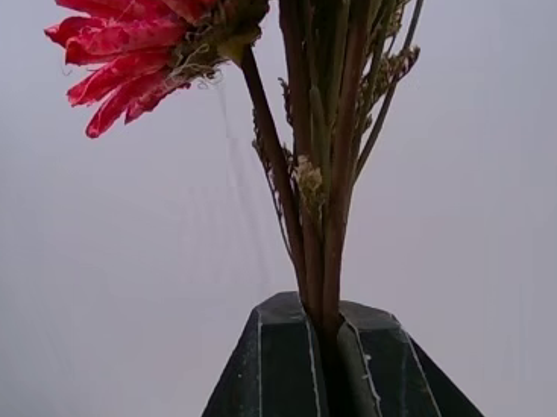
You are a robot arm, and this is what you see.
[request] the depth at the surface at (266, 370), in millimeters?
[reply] 69 mm.
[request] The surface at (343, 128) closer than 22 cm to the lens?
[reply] Yes.
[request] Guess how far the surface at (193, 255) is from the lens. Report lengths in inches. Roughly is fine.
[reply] 27 in.
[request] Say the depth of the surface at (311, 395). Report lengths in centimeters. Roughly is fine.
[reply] 7 cm.
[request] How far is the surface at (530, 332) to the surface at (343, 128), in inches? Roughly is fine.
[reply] 20 in.
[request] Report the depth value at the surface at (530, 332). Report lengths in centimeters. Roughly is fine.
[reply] 52 cm.
